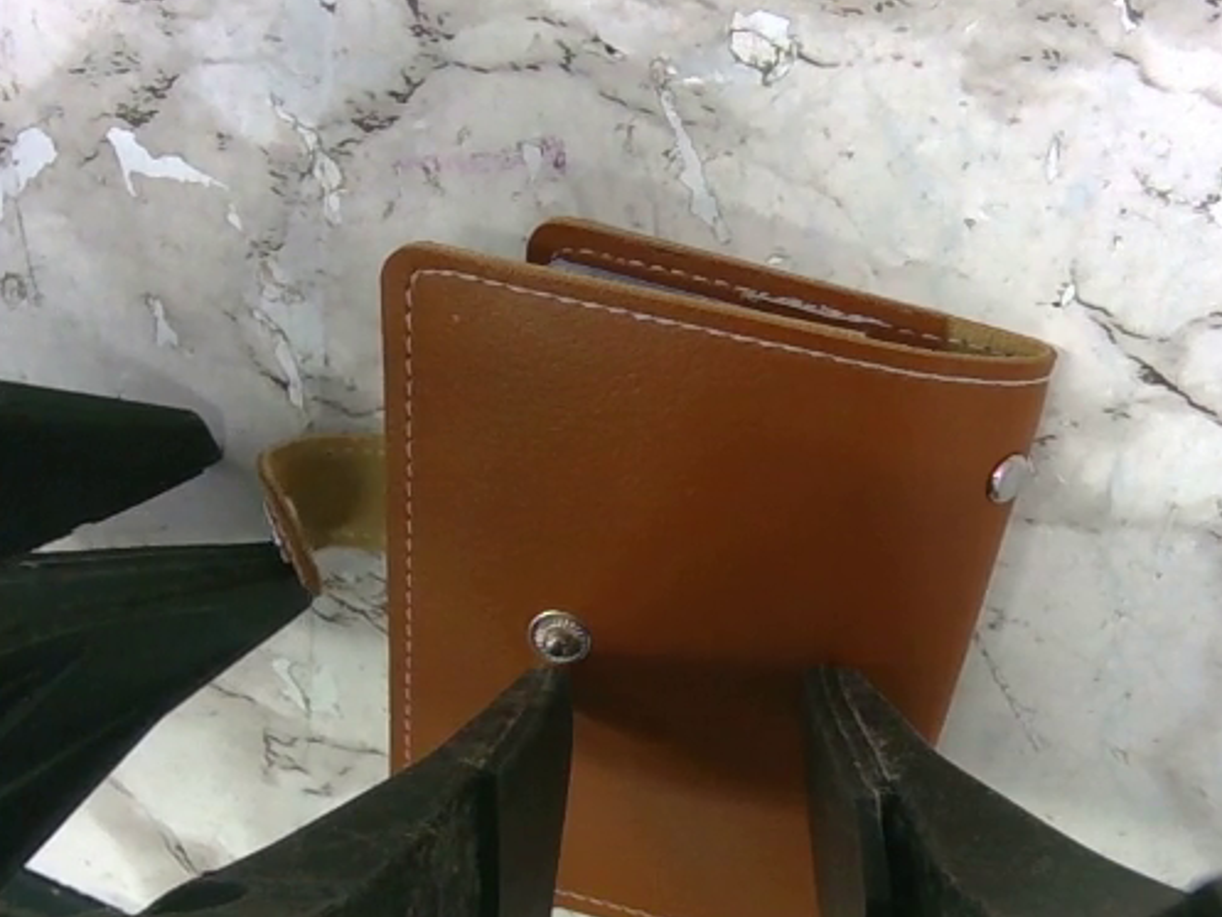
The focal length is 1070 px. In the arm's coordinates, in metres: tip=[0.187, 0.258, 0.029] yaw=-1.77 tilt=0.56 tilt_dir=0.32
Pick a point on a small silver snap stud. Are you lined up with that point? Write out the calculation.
Small silver snap stud: at (559, 637)
Spot straight below the gripper: (692, 685)
Offset right in the picture ≈ -0.018 m
Offset up in the picture ≈ 0.008 m
Picture right, in the arm's axes = (cos(yaw), sin(yaw)) = (cos(-1.77), sin(-1.77)) = (-0.198, -0.980)
Picture up, in the arm's axes = (-sin(yaw), cos(yaw)) = (0.980, -0.198)
Move = offset right · picture right + offset up · picture up = -0.018 · (-0.198, -0.980) + 0.008 · (0.980, -0.198) = (0.011, 0.016) m
New position = tip + move = (0.187, 0.258) + (0.011, 0.016) = (0.198, 0.274) m
Length of the move = √(0.011² + 0.016²) = 0.019 m
Lined up (within 0.02 m)? 0.019 < 0.02, so yes
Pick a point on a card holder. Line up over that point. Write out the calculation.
Card holder: at (689, 453)
Spot straight below the gripper: (692, 685)
Offset right in the picture ≈ 0.002 m
Offset up in the picture ≈ 0.035 m
Picture right, in the arm's axes = (cos(yaw), sin(yaw)) = (cos(-1.77), sin(-1.77)) = (-0.198, -0.980)
Picture up, in the arm's axes = (-sin(yaw), cos(yaw)) = (0.980, -0.198)
Move = offset right · picture right + offset up · picture up = 0.002 · (-0.198, -0.980) + 0.035 · (0.980, -0.198) = (0.034, -0.009) m
New position = tip + move = (0.187, 0.258) + (0.034, -0.009) = (0.221, 0.249) m
Length of the move = √(0.034² + (-0.009)²) = 0.035 m
Lined up before moving (within 0.02 m)? 0.035 ≥ 0.02, so no
